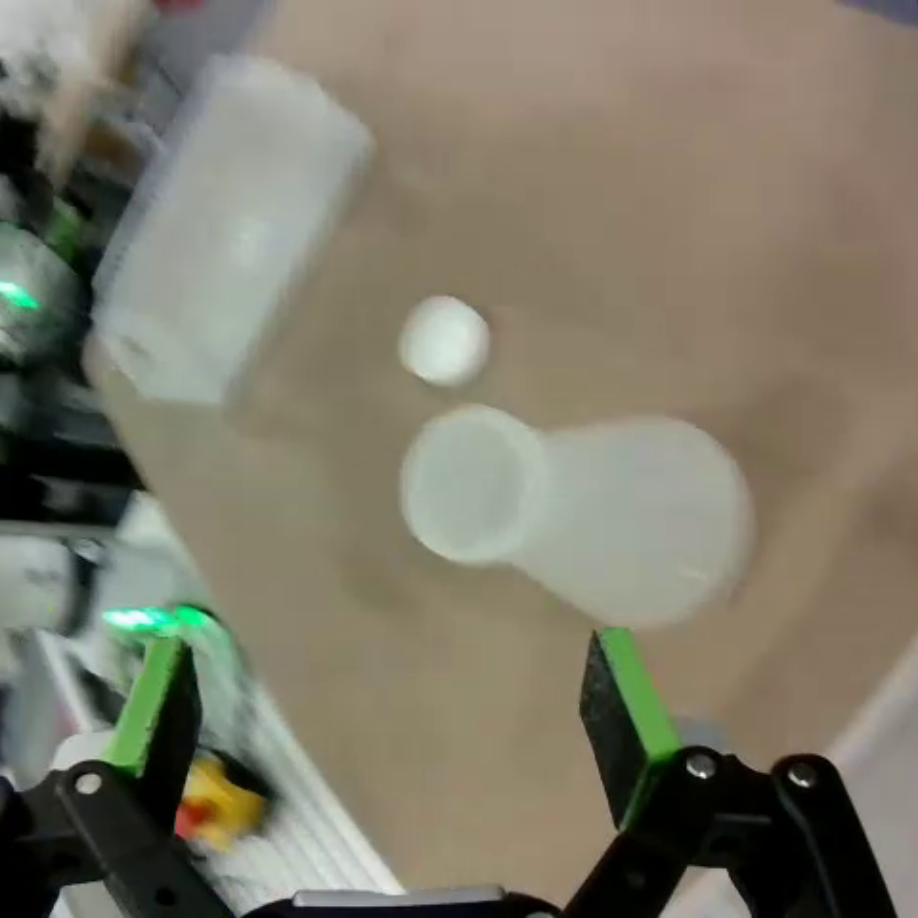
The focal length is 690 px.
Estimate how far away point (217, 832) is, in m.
0.642
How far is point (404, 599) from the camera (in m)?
0.430
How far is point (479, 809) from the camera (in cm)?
36.6
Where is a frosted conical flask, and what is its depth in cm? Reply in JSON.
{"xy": [578, 509], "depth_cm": 20.5}
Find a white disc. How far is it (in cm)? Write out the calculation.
Location: (444, 339)
Edge pixels: (422, 379), (468, 304)
Apparent size = sqrt((468 - 422)^2 + (379 - 304)^2) = 88 px
True size: about 5.6 cm
Depth = focal length * true size / apparent size = 690 * 5.6 / 88 = 43.9 cm
